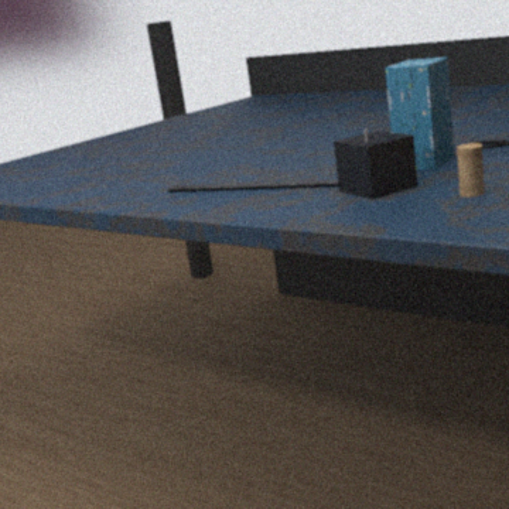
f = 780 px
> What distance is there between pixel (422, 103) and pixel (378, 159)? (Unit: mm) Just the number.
151
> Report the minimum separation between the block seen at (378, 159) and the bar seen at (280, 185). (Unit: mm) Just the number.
9
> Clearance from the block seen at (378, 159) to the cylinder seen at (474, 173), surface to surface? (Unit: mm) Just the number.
75
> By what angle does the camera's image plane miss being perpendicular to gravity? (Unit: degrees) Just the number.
73
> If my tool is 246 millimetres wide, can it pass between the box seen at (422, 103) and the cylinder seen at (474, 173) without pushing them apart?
No.
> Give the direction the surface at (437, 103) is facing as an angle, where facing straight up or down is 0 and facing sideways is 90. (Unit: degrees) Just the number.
90
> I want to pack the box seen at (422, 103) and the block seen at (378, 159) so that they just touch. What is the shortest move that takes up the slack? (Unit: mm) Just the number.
54
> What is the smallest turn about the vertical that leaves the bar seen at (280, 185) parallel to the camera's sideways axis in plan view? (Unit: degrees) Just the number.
24
